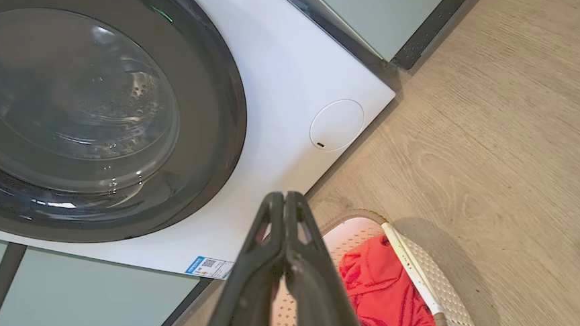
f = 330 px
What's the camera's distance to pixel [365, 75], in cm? roughly 57.9 cm
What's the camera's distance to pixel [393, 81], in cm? roughly 65.9 cm
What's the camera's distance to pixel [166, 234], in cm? roughly 66.6 cm
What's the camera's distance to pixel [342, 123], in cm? roughly 62.9 cm
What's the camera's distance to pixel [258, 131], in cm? roughly 57.4 cm
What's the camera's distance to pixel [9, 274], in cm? roughly 61.4 cm
